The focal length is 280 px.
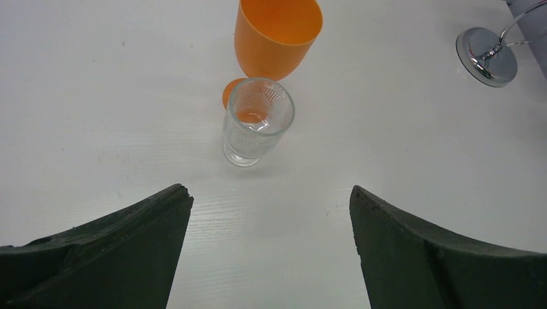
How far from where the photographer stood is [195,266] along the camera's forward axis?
1.024 ft

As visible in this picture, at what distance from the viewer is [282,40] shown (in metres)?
0.318

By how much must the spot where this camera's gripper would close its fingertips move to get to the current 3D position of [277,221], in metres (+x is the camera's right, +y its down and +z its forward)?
(0.004, 0.064, 0.207)

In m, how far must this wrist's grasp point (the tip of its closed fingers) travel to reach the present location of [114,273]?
0.082

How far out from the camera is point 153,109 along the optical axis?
0.360 meters

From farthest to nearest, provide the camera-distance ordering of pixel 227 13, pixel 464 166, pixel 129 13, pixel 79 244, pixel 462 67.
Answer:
pixel 462 67 > pixel 464 166 > pixel 227 13 > pixel 129 13 > pixel 79 244

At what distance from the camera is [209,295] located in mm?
307

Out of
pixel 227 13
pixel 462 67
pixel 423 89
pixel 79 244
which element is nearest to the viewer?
pixel 79 244

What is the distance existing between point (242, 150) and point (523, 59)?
749 millimetres

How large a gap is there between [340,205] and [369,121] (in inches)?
6.13

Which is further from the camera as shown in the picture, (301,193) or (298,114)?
(298,114)

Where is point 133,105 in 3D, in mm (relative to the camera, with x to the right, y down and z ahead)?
(-183, -66, 354)

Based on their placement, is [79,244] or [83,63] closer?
[79,244]

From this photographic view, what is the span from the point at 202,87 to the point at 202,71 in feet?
0.083

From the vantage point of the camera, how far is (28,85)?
1.069 ft

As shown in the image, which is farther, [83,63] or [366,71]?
[366,71]

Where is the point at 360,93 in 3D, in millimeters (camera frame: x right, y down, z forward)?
(140, -110, 472)

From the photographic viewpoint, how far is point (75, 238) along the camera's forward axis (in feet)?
0.253

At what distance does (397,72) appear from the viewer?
0.515 meters

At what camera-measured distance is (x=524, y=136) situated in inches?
22.01

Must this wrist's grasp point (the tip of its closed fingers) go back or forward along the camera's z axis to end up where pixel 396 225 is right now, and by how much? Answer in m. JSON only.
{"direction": "back", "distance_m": 0.060}

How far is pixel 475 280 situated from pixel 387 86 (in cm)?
49.3

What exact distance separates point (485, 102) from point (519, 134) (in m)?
0.094

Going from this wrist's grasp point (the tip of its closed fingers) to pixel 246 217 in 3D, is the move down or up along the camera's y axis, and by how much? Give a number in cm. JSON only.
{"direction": "down", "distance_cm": 5.8}

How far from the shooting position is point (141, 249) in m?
0.098

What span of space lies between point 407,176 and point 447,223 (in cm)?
9.3

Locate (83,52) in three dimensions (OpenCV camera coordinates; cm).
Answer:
(-25.1, -13.7, 35.8)
